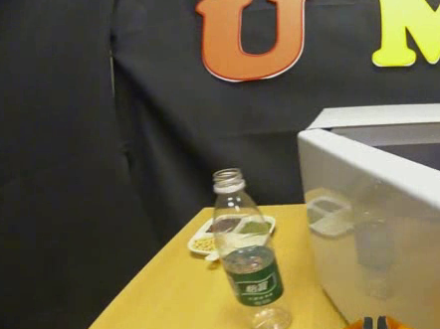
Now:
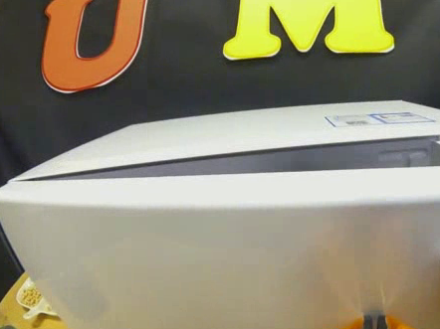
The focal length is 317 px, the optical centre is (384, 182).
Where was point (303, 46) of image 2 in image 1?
[432, 59]
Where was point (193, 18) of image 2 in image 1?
[344, 30]
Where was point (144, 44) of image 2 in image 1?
[306, 47]
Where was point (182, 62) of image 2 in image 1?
[337, 64]
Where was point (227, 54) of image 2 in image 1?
[376, 61]
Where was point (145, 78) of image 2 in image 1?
[306, 74]
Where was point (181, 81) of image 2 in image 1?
[338, 79]
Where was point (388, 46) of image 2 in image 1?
out of view
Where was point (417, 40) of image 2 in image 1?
out of view
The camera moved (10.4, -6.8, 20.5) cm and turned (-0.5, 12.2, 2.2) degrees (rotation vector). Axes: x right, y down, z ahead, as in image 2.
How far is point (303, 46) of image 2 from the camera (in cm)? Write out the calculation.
In image 1: (432, 59)
Lens distortion: too large to triangulate
Estimated depth ≈ 54.2 cm
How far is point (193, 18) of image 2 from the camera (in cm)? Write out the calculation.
In image 1: (344, 30)
Lens distortion: too large to triangulate
Estimated depth ≈ 44.4 cm
